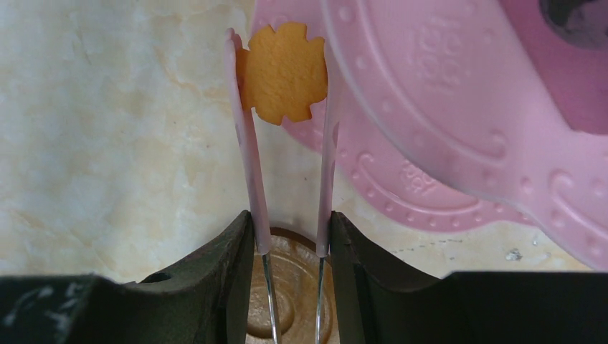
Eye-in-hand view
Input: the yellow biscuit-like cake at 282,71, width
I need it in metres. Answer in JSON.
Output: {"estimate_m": 0.034}
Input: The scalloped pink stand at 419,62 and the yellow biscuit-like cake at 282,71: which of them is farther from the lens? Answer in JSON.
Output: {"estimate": "yellow biscuit-like cake"}
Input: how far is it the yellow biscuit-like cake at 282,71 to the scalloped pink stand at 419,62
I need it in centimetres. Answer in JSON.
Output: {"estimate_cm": 5.9}
